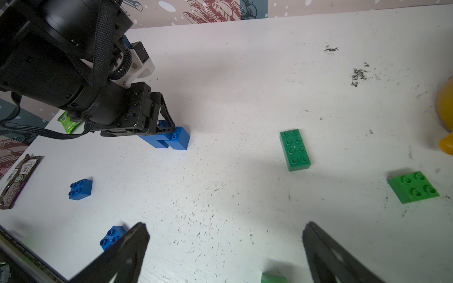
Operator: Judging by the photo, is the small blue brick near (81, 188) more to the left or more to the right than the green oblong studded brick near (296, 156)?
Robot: left
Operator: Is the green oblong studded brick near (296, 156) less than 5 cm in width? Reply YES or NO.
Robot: YES
